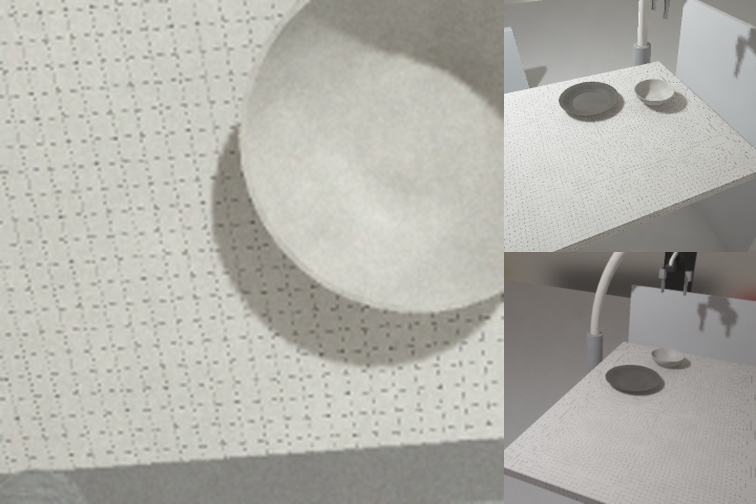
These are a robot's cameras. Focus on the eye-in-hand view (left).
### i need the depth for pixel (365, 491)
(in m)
around 0.623 metres

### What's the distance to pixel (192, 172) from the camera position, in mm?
around 437 millimetres

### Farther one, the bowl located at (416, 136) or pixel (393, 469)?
pixel (393, 469)

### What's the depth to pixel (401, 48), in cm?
around 39.3 centimetres

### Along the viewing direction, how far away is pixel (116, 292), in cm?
around 46.3 centimetres

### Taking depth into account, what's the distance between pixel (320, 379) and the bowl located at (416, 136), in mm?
around 139 millimetres

